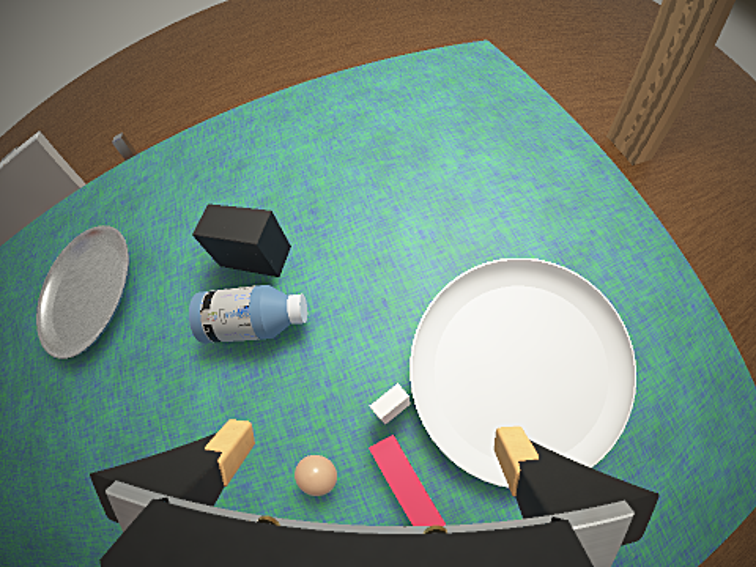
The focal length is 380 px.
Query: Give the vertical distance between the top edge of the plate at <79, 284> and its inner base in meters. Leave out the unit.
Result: 0.018
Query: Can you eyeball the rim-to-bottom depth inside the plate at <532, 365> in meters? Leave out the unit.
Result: 0.021
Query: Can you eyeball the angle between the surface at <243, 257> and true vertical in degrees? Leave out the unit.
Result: 0
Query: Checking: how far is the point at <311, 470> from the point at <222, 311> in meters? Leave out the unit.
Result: 0.177
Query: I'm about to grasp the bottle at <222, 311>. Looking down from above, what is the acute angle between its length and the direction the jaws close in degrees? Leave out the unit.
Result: 6
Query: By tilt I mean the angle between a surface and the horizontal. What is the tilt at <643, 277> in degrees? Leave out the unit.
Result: 0
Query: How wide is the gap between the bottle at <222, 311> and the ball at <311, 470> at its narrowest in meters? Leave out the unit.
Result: 0.125
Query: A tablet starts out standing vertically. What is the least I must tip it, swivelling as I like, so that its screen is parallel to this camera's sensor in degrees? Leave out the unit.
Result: 64
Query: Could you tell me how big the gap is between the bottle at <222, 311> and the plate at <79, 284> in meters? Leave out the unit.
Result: 0.144
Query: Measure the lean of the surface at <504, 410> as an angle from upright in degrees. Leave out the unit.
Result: 90
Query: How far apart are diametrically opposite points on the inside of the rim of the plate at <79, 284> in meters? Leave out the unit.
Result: 0.211
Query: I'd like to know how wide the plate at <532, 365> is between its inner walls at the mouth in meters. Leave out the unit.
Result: 0.235
